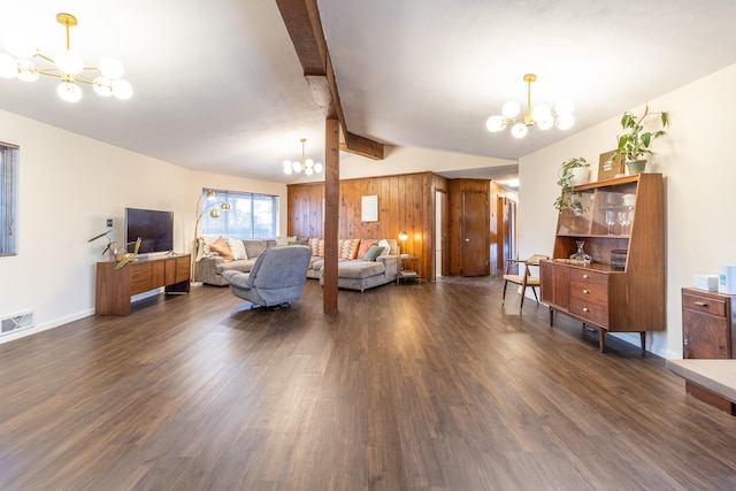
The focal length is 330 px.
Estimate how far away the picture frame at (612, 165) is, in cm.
352.5
